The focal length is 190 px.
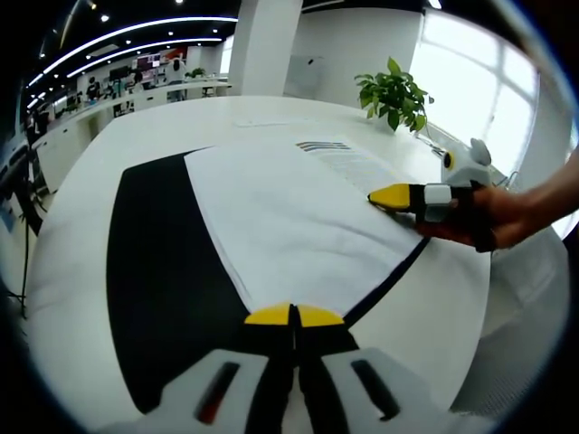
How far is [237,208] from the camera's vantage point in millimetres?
188

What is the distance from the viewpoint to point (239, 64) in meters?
2.022

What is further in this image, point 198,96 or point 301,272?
point 198,96

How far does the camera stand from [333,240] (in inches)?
6.75

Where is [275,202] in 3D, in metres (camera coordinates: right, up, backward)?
(-0.018, 0.016, -0.203)

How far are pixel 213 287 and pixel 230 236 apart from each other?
0.051 meters

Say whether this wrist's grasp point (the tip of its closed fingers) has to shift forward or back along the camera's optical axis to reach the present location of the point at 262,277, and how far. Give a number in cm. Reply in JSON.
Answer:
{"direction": "forward", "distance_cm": 2.1}

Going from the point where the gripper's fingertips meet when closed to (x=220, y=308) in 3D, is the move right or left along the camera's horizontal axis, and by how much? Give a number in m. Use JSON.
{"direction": "left", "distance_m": 0.053}

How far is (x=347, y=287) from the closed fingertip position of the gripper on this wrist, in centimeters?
4.7

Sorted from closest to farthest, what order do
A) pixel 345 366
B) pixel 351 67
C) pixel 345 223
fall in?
pixel 345 366, pixel 345 223, pixel 351 67

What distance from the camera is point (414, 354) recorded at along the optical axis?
0.324ft

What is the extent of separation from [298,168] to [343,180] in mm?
66

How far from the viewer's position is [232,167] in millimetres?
247

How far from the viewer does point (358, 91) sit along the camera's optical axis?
2.213 meters

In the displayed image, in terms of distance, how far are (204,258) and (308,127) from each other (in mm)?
460

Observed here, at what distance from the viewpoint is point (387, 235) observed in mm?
186

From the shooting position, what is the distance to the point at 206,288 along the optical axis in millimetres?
122

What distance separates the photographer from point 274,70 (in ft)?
7.407

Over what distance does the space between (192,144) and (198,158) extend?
0.075m

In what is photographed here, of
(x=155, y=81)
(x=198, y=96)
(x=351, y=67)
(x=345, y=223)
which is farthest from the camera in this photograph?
(x=198, y=96)

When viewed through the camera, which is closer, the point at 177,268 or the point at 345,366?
the point at 345,366

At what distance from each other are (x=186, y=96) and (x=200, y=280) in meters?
5.030

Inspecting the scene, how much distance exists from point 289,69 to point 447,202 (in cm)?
386.7

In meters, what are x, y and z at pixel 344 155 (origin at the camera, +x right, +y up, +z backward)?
(0.098, 0.114, -0.335)

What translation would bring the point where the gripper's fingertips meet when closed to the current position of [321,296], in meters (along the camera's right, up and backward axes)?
(0.018, 0.000, -0.015)

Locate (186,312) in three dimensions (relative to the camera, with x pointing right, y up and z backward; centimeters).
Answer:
(-7.2, -6.6, -10.5)
